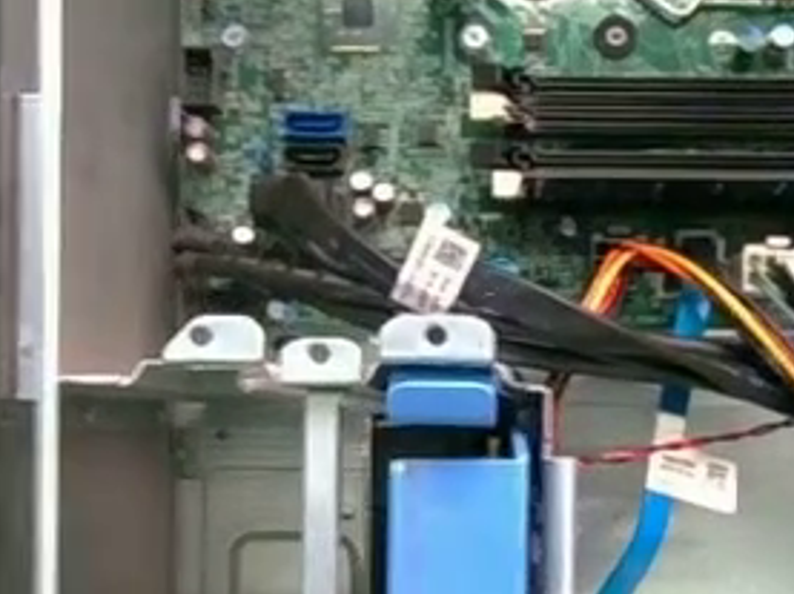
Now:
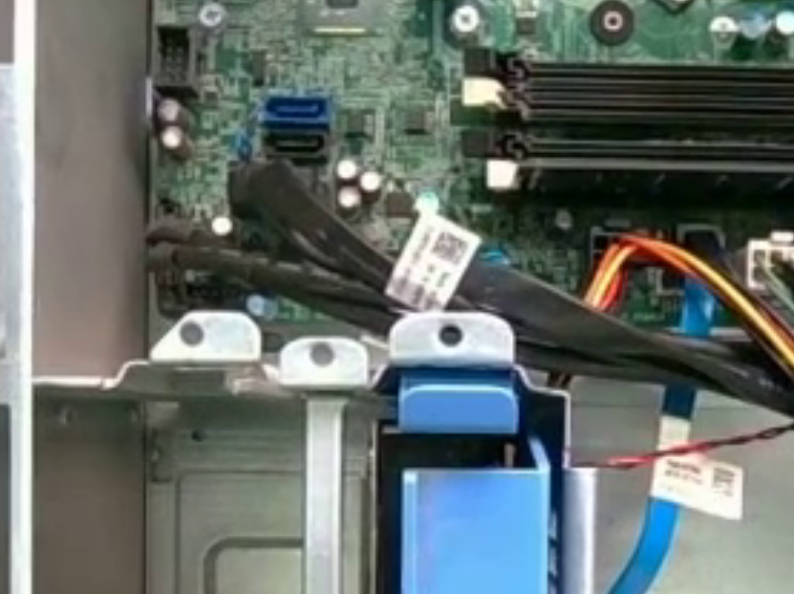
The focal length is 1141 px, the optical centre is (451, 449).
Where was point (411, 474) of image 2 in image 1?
[399, 465]
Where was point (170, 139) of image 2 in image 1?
[196, 153]
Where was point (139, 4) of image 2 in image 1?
[166, 27]
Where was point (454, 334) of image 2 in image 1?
[439, 334]
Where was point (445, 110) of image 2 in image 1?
[456, 123]
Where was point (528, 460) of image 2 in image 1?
[510, 451]
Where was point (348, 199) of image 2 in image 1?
[362, 209]
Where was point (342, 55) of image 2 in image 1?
[358, 73]
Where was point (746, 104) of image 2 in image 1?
[744, 114]
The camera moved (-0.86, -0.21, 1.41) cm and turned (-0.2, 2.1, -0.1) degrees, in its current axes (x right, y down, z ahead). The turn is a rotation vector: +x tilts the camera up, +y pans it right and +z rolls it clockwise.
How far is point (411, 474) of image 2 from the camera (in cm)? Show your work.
Same point in image 1: (399, 465)
Lens distortion: small
Without the rotation = (399, 465) rotated by (0.2, -2.1, 0.1) degrees = (357, 461)
Disparity in x = 357 − 411 = -54 px
Pixels from centre = 357 − 451 = -94 px
Depth = (focal length × move right − pixels from centre × move ahead) / disparity = (1141 × (-0.86) − (-94) × 1.41) / (-54) = (-981.26 − (-132.54)) / (-54) = -848.72 / (-54) = 15.7 cm
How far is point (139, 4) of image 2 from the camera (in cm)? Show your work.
Same point in image 1: (166, 27)
Lens distortion: small
Without the rotation = (166, 27) rotated by (0.2, -2.1, 0.1) degrees = (121, 18)
Disparity in x = 121 − 139 = -18 px
Pixels from centre = 121 − 451 = -330 px
Depth = (focal length × move right − pixels from centre × move ahead) / disparity = (1141 × (-0.86) − (-330) × 1.41) / (-18) = (-981.26 − (-465.3)) / (-18) = -515.96 / (-18) = 28.7 cm
